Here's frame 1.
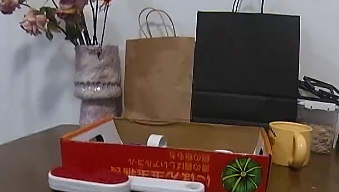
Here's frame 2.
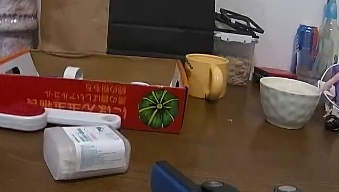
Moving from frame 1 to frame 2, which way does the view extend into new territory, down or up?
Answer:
Down.
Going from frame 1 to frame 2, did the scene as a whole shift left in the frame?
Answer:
Yes.
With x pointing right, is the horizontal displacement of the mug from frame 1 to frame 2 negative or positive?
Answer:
Negative.
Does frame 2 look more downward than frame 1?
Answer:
Yes.
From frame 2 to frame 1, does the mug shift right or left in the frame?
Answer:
Right.
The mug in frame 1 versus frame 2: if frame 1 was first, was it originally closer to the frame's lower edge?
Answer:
Yes.
